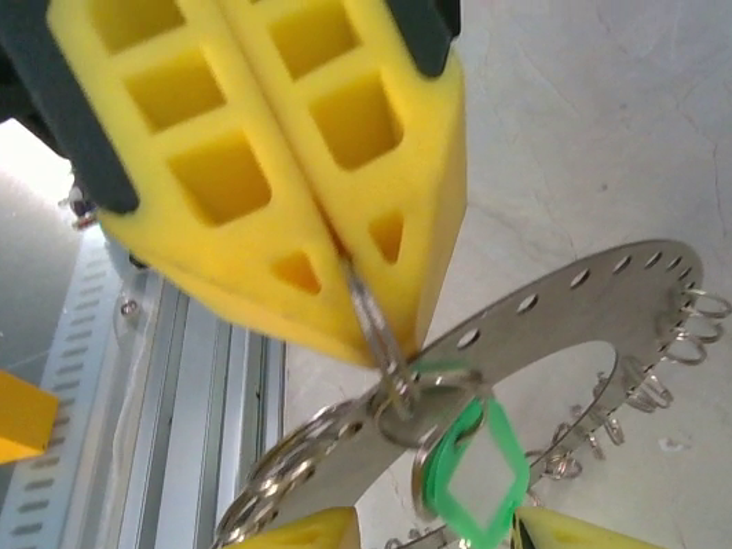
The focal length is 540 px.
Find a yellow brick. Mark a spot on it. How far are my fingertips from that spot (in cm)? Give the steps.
Where the fingertips would meet: pixel (434, 535), depth ≈ 9.3 cm
Yellow brick: pixel (24, 409), depth ≈ 26.8 cm
Forward = object depth − fingertip depth = 26.8 − 9.3 = 17.5 cm
Right of the fingertips ≈ -20.3 cm
Down from the fingertips ≈ 0.4 cm
Straight-line distance = √(forward² + right² + down²) = √(17.5² + (-20.3)² + 0.4²) = 26.8 cm
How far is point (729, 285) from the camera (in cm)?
23.5
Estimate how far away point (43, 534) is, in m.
0.26
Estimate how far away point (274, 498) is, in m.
0.09
